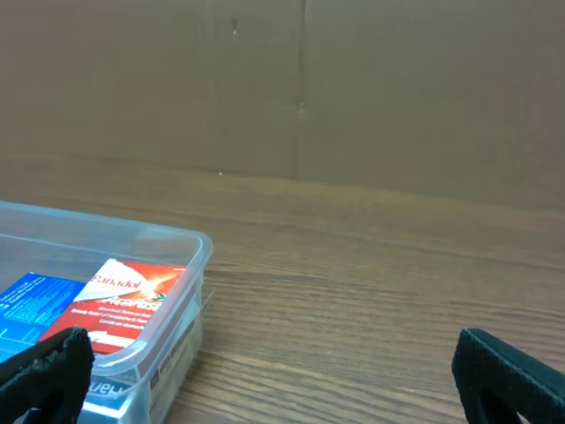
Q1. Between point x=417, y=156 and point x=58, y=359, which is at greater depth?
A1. Of the pair point x=417, y=156 and point x=58, y=359, the one farther out is point x=417, y=156.

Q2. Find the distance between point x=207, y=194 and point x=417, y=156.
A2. The direct distance between point x=207, y=194 and point x=417, y=156 works out to 13 in.

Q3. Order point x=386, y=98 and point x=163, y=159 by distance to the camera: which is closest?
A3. In this photo, of point x=386, y=98 and point x=163, y=159, the one closer to the camera is point x=386, y=98.

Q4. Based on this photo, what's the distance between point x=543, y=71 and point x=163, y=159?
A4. The 3D distance between point x=543, y=71 and point x=163, y=159 comes to 23 in.

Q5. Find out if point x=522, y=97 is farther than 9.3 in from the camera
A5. Yes

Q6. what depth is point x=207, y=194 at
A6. The distance between the lens and point x=207, y=194 is 23 in.

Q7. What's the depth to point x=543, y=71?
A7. From where the picture was taken, point x=543, y=71 is about 20 in away.

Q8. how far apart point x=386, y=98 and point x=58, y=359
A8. Straight-line distance, point x=386, y=98 to point x=58, y=359: 22 in.

